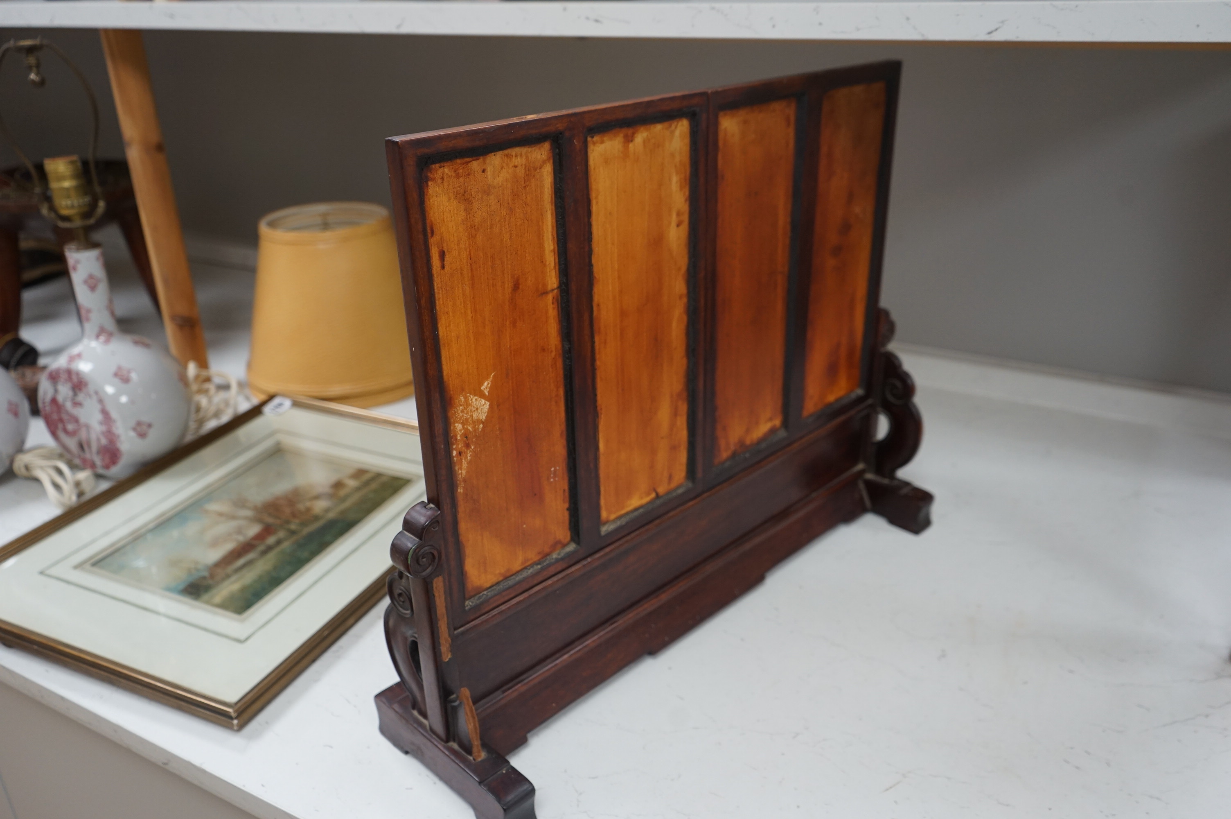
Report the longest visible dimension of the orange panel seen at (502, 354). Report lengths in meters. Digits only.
0.28
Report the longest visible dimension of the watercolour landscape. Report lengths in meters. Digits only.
0.29
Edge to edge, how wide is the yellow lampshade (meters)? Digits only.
0.21
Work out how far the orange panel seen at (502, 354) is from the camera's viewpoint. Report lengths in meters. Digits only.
0.94
